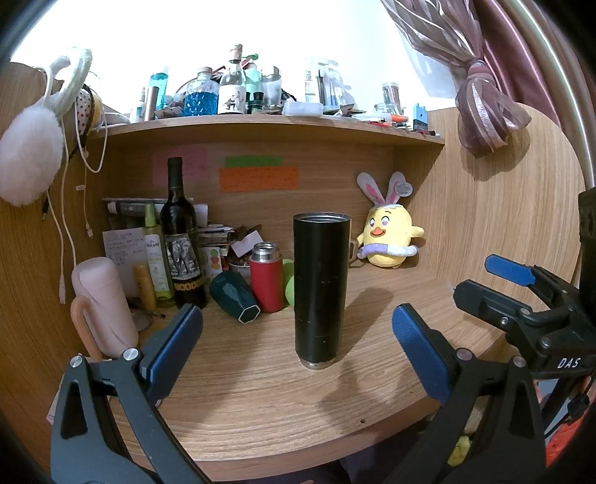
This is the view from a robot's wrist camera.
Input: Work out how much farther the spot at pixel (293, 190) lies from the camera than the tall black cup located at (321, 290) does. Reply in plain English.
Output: My estimate is 0.365 m.
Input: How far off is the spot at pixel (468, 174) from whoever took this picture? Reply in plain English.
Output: 0.403 m or so.
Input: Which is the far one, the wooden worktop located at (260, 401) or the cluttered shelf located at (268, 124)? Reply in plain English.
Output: the cluttered shelf
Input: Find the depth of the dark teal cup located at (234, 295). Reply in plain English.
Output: It's 0.383 m away.
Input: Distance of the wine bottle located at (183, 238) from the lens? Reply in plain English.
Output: I'd estimate 0.366 m.
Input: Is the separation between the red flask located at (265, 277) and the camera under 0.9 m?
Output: yes
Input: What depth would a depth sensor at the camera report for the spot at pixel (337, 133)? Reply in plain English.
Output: 0.447 m from the camera.
